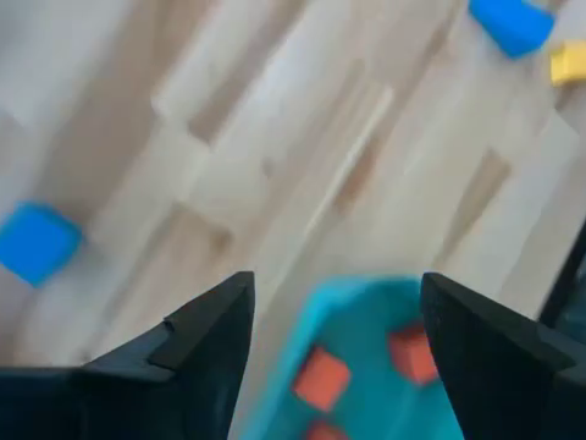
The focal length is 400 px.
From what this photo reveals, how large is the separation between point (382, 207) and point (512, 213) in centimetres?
12.8

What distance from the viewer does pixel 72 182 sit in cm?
23.3

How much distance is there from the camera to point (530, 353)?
0.204 feet

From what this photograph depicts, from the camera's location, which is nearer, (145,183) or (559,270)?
(145,183)

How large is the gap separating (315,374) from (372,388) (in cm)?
7.3

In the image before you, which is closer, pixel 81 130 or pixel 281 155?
pixel 81 130

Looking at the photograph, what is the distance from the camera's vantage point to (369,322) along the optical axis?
0.293 m

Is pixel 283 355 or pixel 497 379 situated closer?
pixel 497 379

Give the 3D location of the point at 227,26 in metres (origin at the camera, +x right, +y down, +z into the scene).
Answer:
(-0.041, -0.123, 0.254)

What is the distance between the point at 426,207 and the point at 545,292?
0.505 ft

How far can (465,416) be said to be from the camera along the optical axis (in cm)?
8.2

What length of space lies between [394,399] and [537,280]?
0.563 feet

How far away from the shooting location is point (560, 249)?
1.159 feet

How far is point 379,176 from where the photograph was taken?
293mm

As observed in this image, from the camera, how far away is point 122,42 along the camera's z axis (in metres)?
0.237

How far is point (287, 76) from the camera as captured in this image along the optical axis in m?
0.268

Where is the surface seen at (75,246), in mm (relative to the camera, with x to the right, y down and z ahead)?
(-117, 14, 217)
